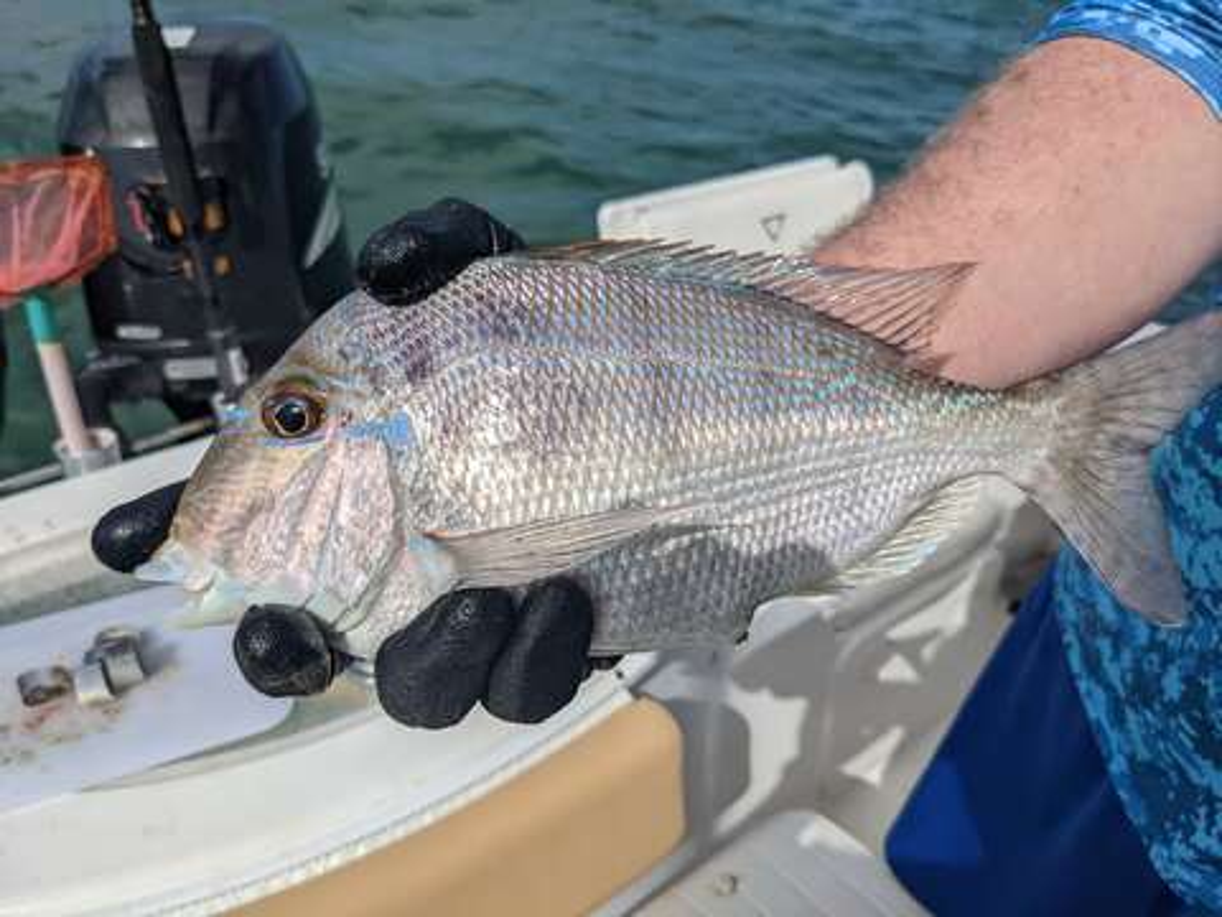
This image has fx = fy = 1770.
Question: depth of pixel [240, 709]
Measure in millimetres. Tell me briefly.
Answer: 710 millimetres or so.

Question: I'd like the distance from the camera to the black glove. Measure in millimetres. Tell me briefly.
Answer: The camera is 571 millimetres from the black glove.

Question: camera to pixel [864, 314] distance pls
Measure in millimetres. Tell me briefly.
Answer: Maybe 635 millimetres.

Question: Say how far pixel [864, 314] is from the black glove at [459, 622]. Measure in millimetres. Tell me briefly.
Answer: Roughly 186 millimetres in a straight line.

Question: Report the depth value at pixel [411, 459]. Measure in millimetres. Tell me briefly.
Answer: That's 561 millimetres.

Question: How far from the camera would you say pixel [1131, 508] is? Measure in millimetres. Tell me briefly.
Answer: Around 616 millimetres.

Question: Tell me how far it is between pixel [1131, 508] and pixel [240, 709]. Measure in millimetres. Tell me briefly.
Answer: Around 354 millimetres.

